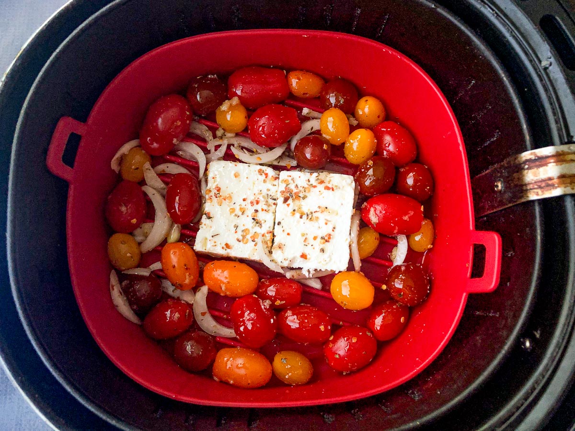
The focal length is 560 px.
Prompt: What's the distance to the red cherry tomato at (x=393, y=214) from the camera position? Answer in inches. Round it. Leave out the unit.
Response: 11

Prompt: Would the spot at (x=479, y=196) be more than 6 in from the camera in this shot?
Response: yes

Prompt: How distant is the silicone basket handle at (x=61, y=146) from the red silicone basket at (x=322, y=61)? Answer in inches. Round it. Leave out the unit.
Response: 6

